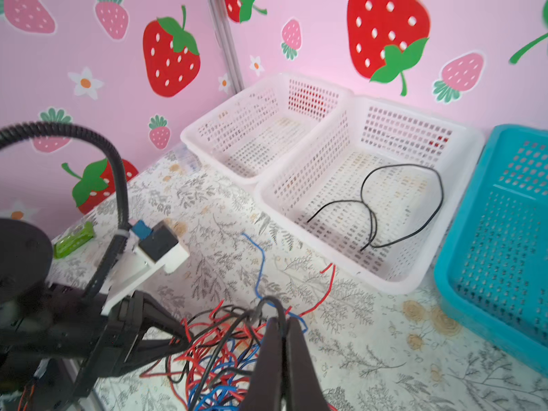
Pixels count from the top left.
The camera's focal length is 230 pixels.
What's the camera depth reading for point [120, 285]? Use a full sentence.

From where the picture was taken, point [120, 285] is about 0.246 meters away.

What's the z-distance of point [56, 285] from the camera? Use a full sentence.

From where the picture was taken, point [56, 285] is about 0.233 meters away.

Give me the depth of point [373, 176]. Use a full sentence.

The camera sees point [373, 176] at a depth of 0.485 meters.

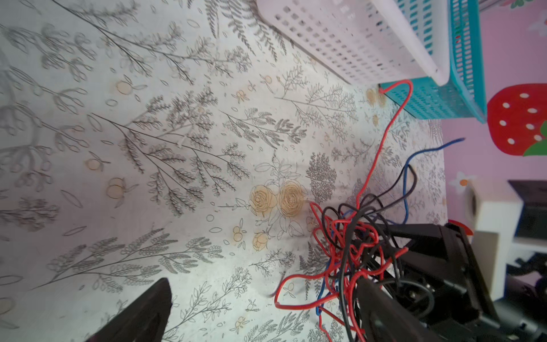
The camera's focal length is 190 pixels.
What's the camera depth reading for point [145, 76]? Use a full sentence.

From where the picture was taken, point [145, 76] is about 0.144 meters away.

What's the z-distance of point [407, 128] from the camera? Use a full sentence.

From where the picture was taken, point [407, 128] is about 0.421 meters away.

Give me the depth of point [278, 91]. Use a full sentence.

The camera sees point [278, 91] at a depth of 0.217 meters.

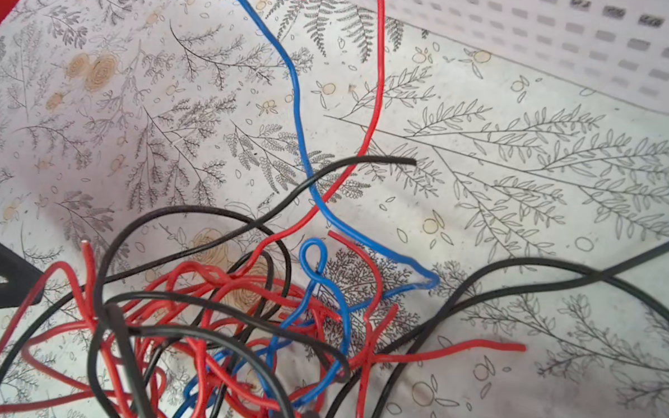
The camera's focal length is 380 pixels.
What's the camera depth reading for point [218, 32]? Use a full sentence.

From where the picture was taken, point [218, 32] is about 0.296 meters away.

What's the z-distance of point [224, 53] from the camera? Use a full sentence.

From where the picture was taken, point [224, 53] is about 0.284 meters away.

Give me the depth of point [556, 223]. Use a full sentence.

The camera sees point [556, 223] at a depth of 0.177 meters.

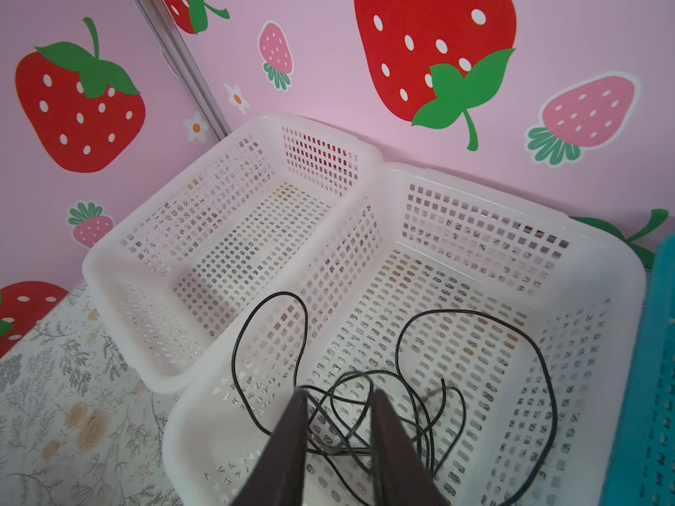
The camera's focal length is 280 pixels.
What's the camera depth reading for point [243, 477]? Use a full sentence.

From where the picture was taken, point [243, 477] is about 0.242 meters away.

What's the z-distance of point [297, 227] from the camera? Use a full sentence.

From where the picture was taken, point [297, 227] is about 0.460 meters away.

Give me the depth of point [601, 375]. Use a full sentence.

The camera sees point [601, 375] at a depth of 0.195 meters.

